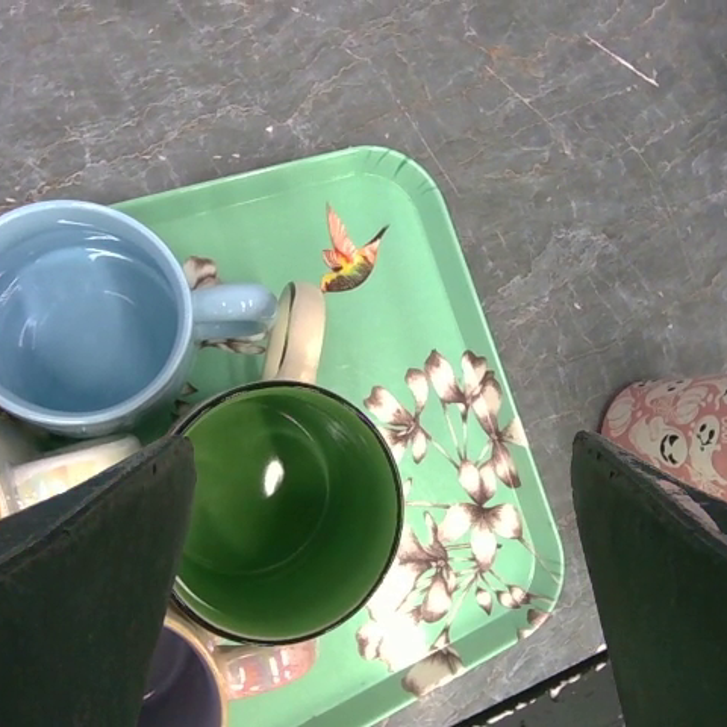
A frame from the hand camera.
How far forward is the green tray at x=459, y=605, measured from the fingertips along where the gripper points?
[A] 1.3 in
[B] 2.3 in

B

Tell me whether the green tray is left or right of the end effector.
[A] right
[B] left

A

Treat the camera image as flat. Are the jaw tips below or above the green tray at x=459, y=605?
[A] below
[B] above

B

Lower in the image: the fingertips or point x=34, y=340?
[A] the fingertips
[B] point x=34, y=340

A

